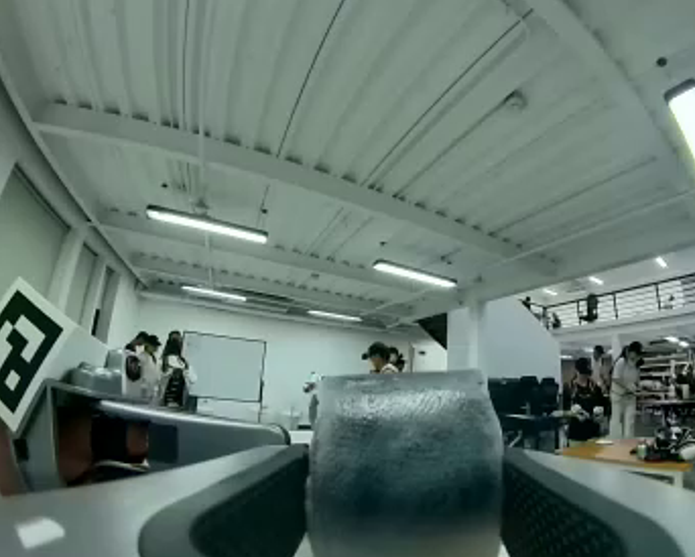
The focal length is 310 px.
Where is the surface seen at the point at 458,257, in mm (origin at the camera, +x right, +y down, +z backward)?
(1510, -311, -4030)

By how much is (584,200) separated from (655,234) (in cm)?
119.4

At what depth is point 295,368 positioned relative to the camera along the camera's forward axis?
5.999 m

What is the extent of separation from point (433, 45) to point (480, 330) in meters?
4.440

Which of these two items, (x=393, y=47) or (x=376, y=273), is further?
(x=376, y=273)

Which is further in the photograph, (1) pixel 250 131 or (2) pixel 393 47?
(1) pixel 250 131

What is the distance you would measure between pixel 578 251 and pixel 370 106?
3.237 metres

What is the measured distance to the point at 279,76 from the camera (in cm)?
177.7

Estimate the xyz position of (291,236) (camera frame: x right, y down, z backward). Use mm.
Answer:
(-729, -540, -4037)

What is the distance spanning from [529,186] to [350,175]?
1.594 m

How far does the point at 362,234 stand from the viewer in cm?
376.1

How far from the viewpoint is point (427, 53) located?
1478mm

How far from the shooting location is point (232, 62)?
1693mm

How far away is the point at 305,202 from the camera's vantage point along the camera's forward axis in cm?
321.0

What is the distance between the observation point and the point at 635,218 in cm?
234.1

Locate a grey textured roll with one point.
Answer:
(401, 482)

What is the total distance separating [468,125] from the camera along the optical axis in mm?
1905
